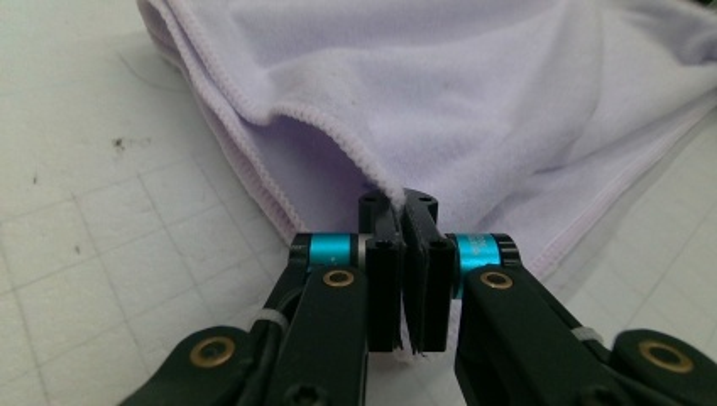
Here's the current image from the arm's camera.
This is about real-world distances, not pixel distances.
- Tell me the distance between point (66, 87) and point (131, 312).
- 4.0 inches
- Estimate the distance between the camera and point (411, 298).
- 3.3 inches
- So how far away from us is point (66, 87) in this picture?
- 5.7 inches
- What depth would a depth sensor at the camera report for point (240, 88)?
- 4.7 inches
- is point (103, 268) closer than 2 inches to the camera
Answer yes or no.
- no
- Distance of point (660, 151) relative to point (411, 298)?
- 8.6 inches
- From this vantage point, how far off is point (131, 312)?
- 4.1 inches
